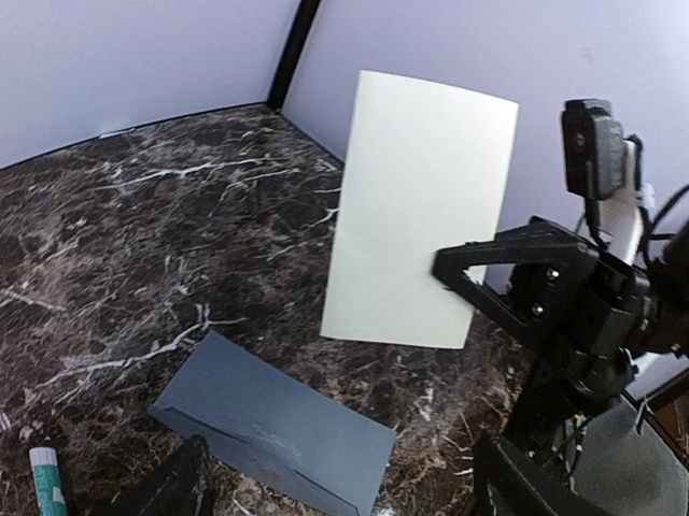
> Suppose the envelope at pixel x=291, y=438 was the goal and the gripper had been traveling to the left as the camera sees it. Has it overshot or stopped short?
stopped short
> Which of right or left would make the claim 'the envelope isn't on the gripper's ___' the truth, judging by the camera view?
right
